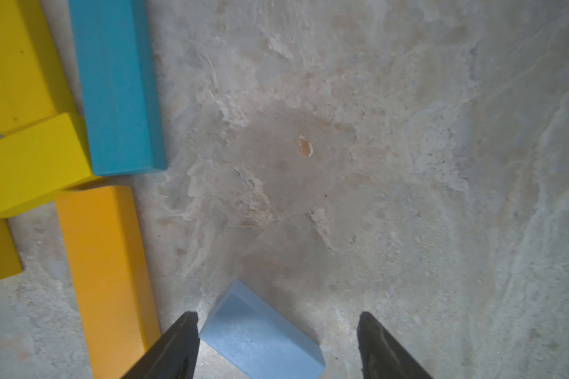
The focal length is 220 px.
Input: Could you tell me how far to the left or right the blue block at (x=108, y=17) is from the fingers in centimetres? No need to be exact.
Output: 8 cm left.
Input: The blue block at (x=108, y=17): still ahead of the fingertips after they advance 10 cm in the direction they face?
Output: No.
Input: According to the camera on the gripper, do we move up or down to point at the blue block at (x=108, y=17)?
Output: Up.
